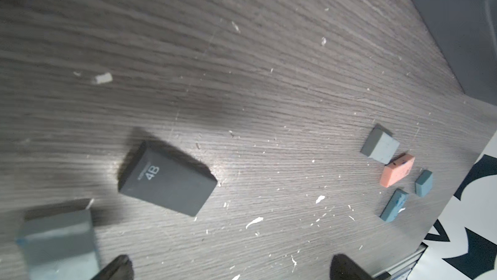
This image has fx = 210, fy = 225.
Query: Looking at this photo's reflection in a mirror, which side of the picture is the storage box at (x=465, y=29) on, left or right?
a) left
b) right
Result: a
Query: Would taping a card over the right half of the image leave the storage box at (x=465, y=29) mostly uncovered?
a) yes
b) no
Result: b
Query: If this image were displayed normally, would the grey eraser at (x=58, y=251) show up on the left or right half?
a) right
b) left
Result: b
